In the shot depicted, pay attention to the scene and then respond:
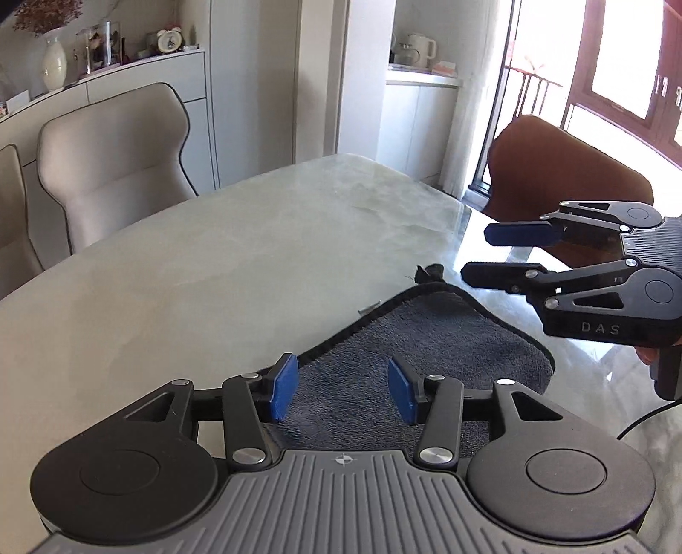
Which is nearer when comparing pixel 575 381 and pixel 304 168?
pixel 575 381

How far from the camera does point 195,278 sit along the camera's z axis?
0.270 m

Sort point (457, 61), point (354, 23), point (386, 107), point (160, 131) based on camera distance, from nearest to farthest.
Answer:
point (160, 131), point (354, 23), point (386, 107), point (457, 61)

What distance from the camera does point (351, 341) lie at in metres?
0.217

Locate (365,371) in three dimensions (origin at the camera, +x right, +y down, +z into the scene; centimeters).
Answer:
(1.5, 5.4, 19.8)

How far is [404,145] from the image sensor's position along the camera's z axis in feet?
5.459

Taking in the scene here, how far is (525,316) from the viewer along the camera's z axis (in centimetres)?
26.6

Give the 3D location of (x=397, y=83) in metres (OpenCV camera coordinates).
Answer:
(0.274, -1.012, 1.338)

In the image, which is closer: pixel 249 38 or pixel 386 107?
pixel 249 38

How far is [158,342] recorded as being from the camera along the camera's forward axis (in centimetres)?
21.5

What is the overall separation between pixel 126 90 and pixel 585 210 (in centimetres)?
112.1

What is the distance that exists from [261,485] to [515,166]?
0.805 m

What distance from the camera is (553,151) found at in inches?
22.89

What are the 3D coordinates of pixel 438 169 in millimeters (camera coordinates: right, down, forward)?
(670, -819, 2055)

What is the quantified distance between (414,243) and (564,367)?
200mm

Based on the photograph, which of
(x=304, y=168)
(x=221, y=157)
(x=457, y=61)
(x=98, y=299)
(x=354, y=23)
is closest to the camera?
(x=98, y=299)

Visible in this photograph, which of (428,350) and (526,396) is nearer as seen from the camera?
(526,396)

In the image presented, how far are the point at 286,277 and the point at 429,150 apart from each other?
189.6 centimetres

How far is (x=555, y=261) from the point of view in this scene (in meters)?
0.343

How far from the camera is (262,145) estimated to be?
3.880 ft

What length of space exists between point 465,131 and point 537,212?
1.453 m

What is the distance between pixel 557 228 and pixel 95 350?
35.7 centimetres

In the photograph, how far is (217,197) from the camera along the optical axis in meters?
0.385
